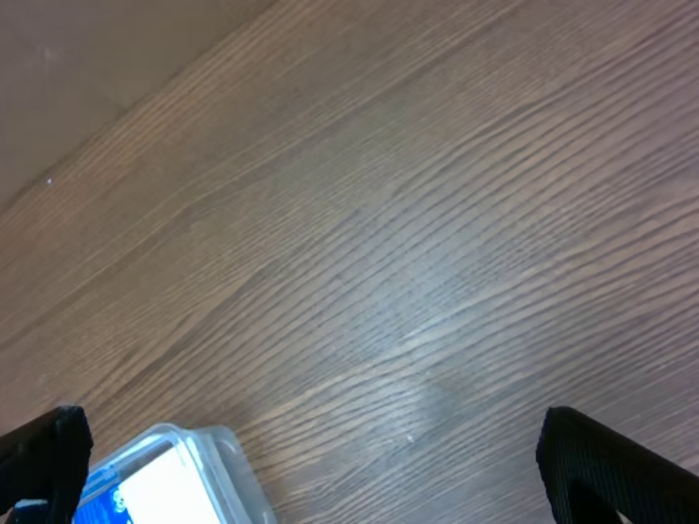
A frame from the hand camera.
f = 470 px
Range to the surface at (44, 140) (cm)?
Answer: 50.0 cm
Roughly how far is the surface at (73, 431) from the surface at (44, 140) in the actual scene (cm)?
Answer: 53.3 cm
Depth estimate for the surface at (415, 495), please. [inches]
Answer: 14.9 in
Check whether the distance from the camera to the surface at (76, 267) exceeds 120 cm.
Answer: no
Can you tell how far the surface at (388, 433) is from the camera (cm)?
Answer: 39.1 cm
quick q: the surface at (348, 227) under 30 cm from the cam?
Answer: no
